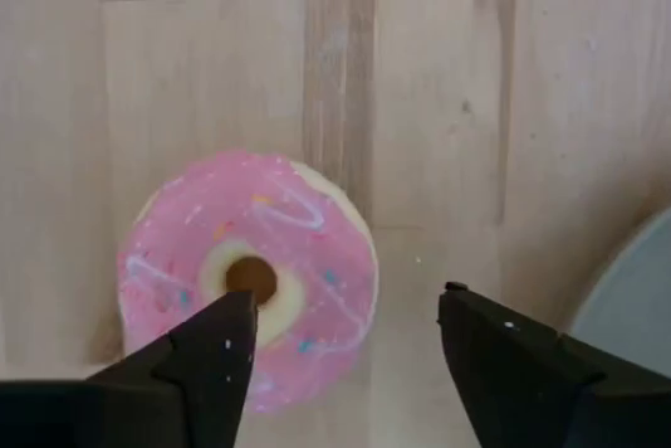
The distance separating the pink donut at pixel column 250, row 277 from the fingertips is 44 mm.
